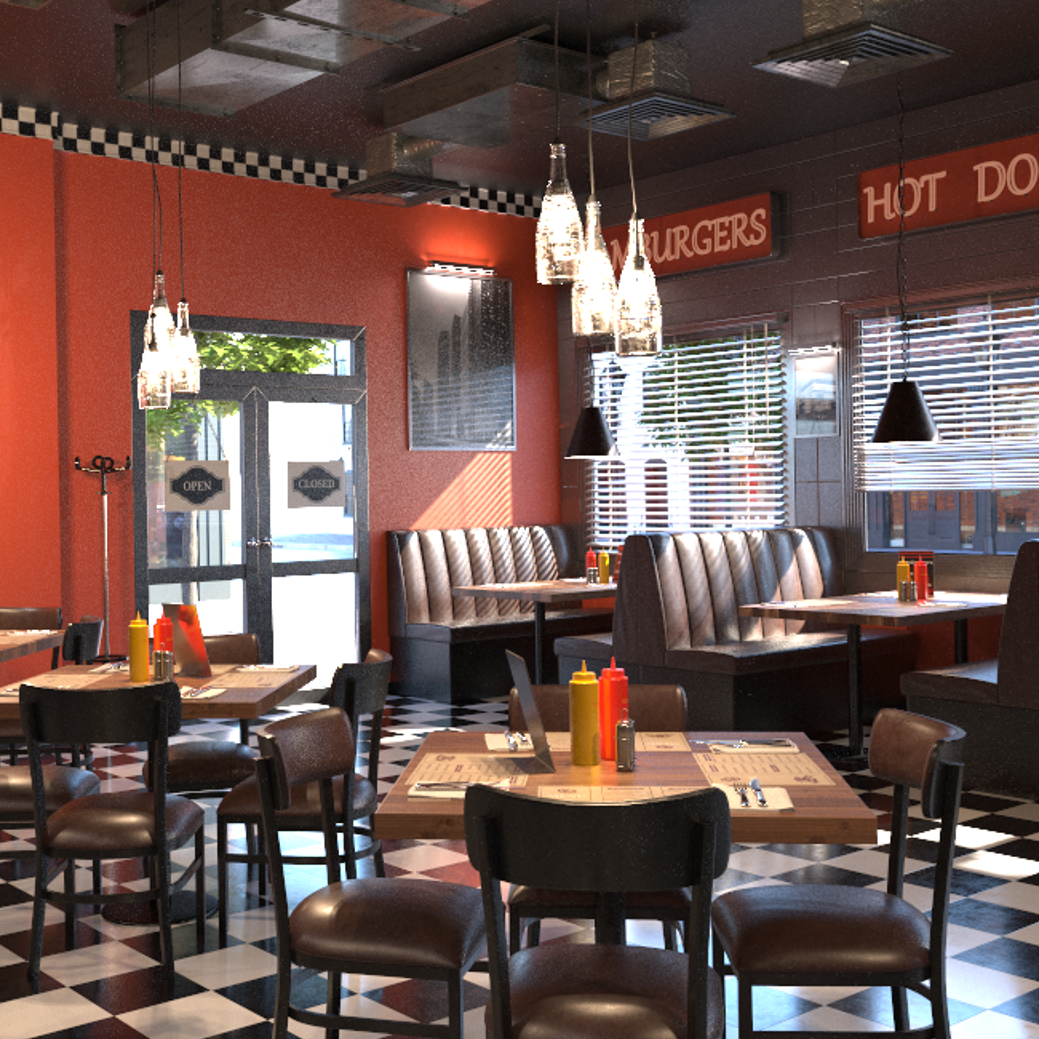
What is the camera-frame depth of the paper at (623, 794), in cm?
286.7
